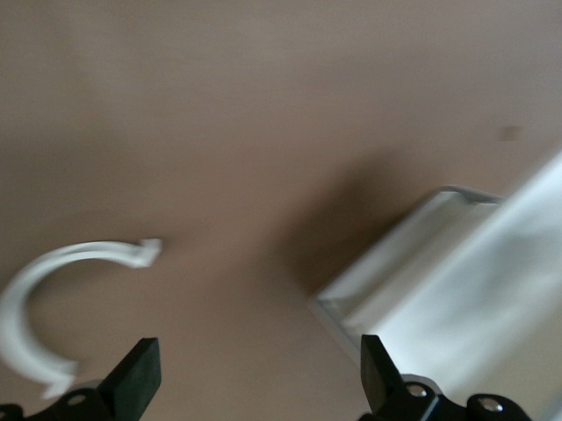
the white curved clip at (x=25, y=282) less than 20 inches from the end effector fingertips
Yes
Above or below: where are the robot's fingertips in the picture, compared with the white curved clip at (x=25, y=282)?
Below
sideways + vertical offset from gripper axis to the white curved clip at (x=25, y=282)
Left 9.9 inches, down 0.9 inches
